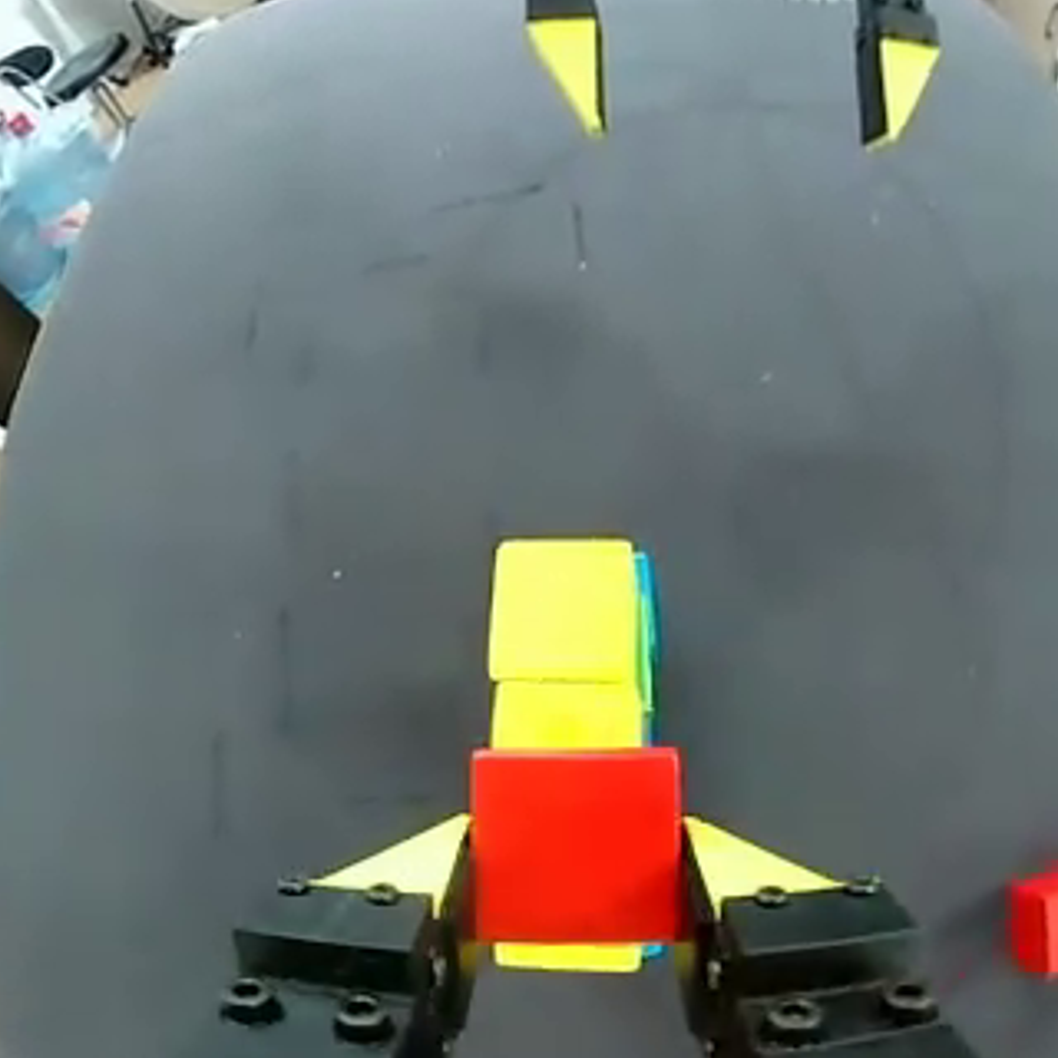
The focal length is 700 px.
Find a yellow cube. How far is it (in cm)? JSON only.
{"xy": [560, 590], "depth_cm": 15.3}
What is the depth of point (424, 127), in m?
0.331
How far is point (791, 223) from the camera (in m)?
0.283
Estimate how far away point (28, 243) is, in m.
1.270
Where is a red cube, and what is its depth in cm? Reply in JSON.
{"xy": [576, 831], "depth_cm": 9.8}
